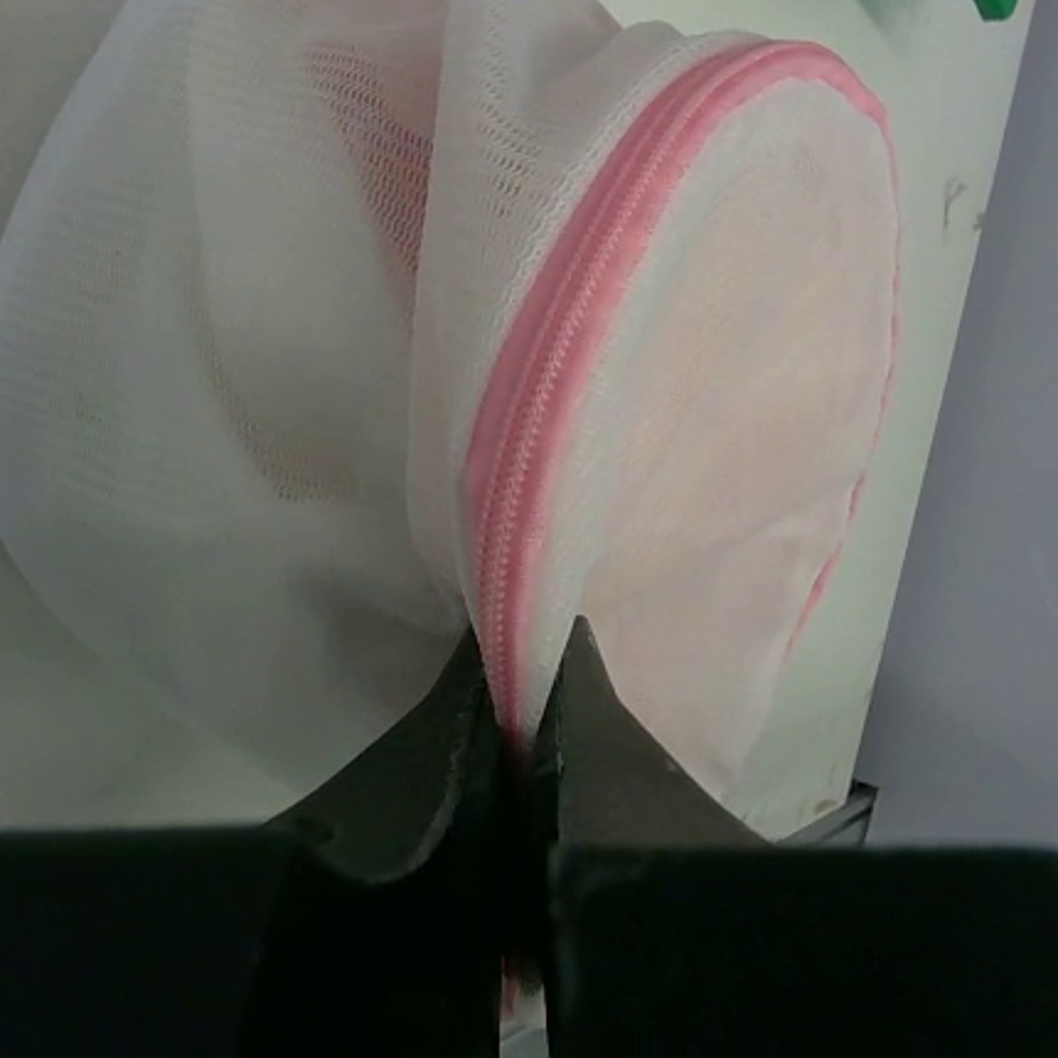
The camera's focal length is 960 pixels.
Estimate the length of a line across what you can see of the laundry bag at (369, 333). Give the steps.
Physical size ≈ 17.8 cm
Edge pixels: (28, 185), (842, 540)
Apparent size = √((842 - 28)² + (540 - 185)²) = 888 px
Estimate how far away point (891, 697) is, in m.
0.775
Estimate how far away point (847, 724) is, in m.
0.694
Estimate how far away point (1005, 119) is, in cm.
71.9
